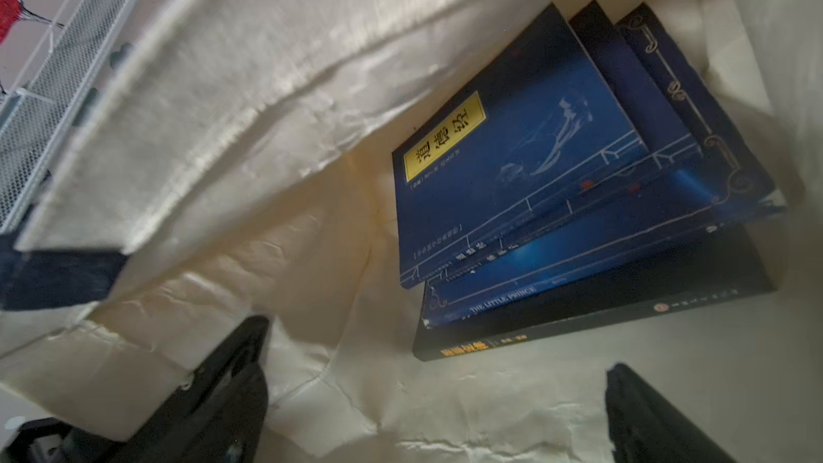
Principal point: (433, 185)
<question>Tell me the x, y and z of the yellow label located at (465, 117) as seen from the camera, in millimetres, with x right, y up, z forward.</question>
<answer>24, 49, 287</answer>
